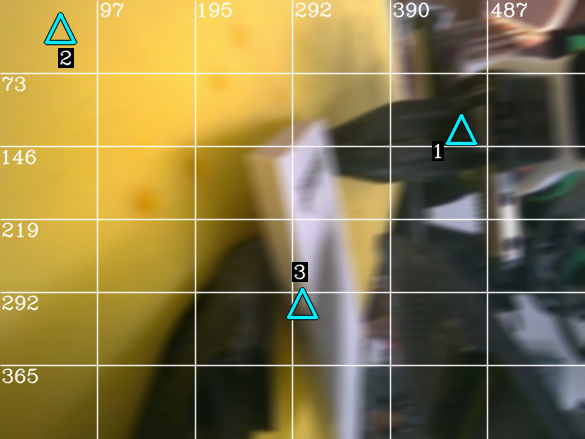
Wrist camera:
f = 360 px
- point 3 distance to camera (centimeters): 7.2
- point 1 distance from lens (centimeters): 14.6
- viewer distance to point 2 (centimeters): 5.2
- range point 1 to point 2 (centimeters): 13.9
